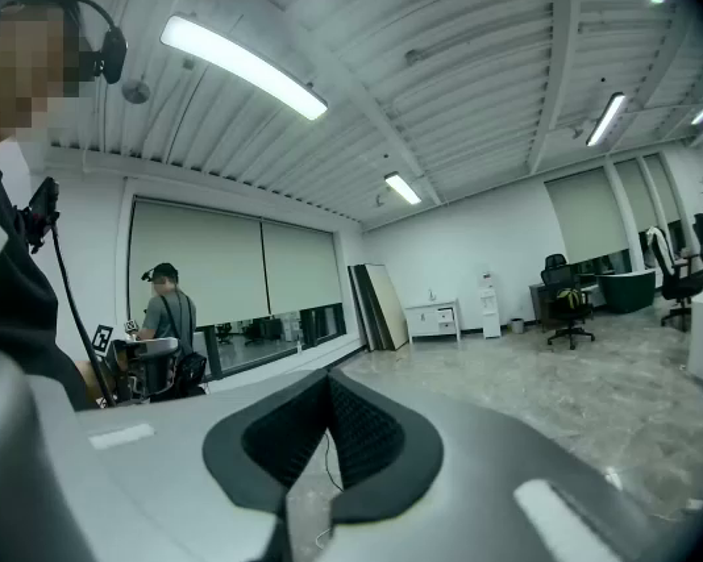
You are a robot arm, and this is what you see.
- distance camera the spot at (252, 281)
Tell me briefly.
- In this image, the depth of the spot at (252, 281) is roughly 2.68 m.
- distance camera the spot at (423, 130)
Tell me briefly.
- In this image, the depth of the spot at (423, 130) is roughly 2.03 m.
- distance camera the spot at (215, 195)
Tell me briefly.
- In this image, the depth of the spot at (215, 195) is roughly 2.14 m.
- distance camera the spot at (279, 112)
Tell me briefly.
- In this image, the depth of the spot at (279, 112) is roughly 1.45 m.
